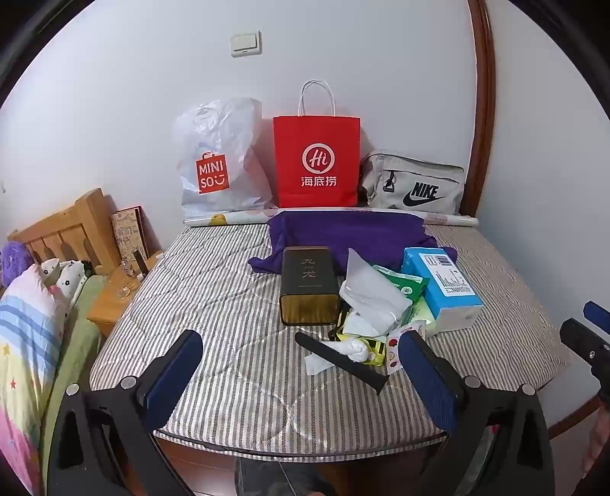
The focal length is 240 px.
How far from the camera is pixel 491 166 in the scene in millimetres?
583

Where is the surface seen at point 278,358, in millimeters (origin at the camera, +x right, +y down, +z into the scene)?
(-31, 122, 292)

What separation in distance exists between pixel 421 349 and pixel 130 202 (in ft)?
3.264

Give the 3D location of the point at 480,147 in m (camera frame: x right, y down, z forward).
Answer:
(0.647, -0.424, 0.583)

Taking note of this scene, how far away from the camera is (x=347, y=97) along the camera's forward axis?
55.7 centimetres

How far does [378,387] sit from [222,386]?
190mm

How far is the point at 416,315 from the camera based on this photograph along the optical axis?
0.298m

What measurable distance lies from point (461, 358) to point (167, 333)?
450 millimetres

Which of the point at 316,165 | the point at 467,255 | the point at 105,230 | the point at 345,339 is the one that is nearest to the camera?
the point at 345,339

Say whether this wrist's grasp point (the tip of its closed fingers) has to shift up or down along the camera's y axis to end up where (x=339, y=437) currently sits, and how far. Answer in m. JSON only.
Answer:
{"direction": "down", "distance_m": 0.152}

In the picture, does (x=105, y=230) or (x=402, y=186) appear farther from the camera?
(x=105, y=230)

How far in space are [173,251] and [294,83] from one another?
0.571 metres

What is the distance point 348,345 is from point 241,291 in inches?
8.55

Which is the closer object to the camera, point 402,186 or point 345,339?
point 345,339

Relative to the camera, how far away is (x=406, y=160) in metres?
0.576

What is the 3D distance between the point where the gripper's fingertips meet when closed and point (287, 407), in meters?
0.167

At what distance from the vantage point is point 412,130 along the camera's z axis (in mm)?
611

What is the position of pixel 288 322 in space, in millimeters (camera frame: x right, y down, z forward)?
(-20, 82, 332)

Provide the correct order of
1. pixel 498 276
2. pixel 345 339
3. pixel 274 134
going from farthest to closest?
pixel 274 134 > pixel 498 276 > pixel 345 339

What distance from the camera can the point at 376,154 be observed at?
23.11 inches

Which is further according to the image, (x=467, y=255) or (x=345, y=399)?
(x=467, y=255)

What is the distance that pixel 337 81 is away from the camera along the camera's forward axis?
52.6cm

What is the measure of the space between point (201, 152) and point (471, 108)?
0.905 meters

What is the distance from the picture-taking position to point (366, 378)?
25.2 centimetres

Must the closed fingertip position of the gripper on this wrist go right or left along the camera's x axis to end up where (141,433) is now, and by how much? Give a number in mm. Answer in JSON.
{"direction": "left", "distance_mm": 45}

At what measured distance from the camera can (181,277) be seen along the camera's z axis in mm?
432

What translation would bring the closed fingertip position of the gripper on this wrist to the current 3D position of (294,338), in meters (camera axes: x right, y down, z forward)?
(-0.010, 0.068, 0.186)
